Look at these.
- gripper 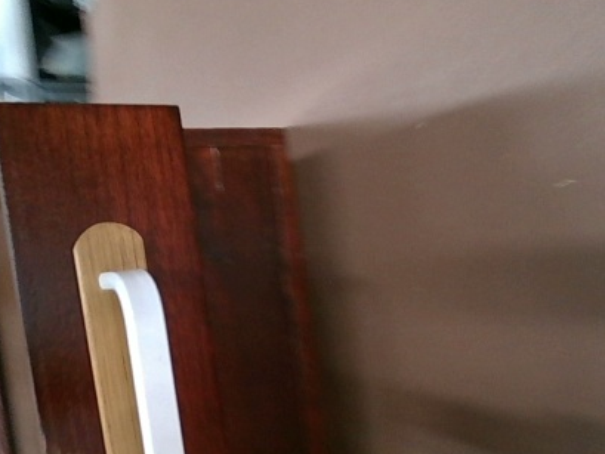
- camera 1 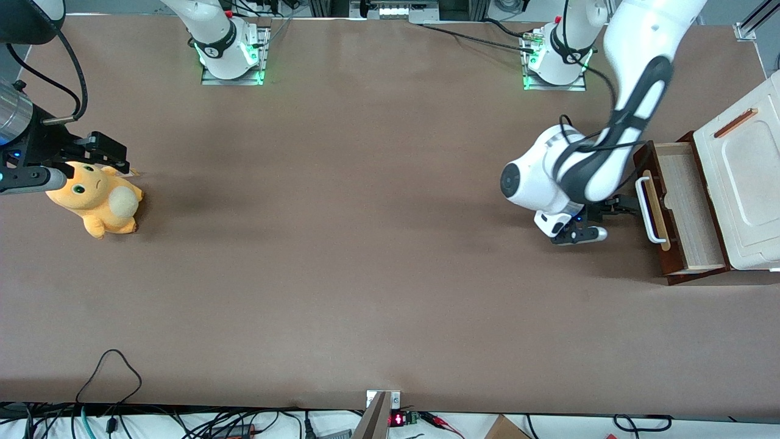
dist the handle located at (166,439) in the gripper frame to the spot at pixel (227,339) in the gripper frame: 15.1 centimeters.
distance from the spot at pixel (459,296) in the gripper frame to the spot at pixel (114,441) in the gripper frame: 16.2 centimeters.
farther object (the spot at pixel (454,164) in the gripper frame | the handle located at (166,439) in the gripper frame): The spot at pixel (454,164) in the gripper frame.
